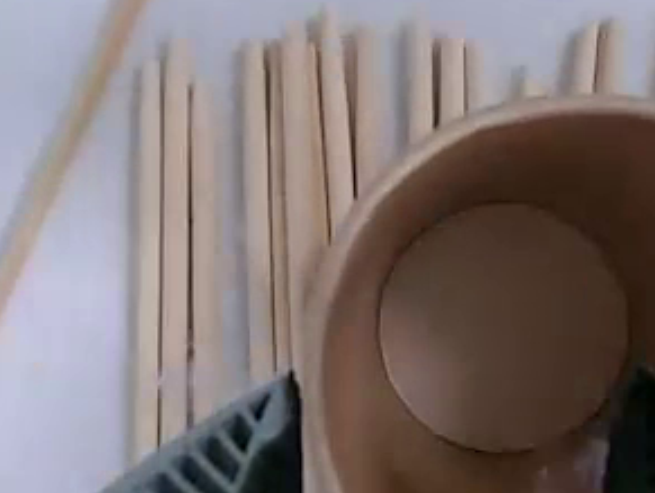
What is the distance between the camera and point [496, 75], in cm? Estimated at 21.5 cm.
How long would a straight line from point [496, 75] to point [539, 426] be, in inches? Roughly 3.0 in in a straight line.
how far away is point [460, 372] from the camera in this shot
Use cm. Close to 22.0 cm.
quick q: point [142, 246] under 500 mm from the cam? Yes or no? yes
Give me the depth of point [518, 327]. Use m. That's 0.218 m.
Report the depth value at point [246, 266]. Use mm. That's 222 mm.
